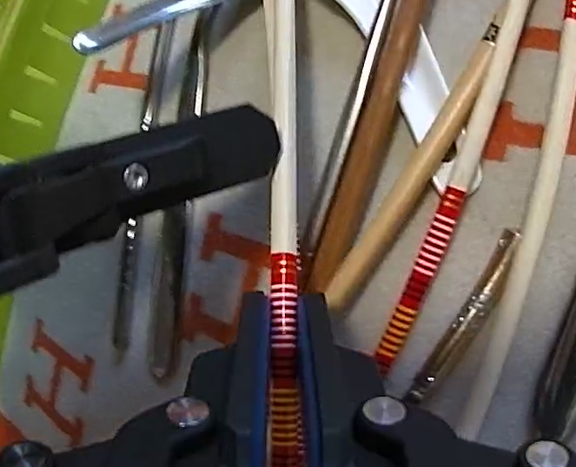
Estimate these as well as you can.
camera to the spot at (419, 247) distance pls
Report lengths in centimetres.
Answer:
14.0cm
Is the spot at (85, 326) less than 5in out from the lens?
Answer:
no
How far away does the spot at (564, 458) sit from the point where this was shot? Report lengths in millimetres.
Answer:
68mm
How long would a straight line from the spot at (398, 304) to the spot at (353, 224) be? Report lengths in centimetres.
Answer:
2.5cm
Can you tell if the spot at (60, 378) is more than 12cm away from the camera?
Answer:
yes
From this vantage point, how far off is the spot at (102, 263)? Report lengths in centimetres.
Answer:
20.4cm
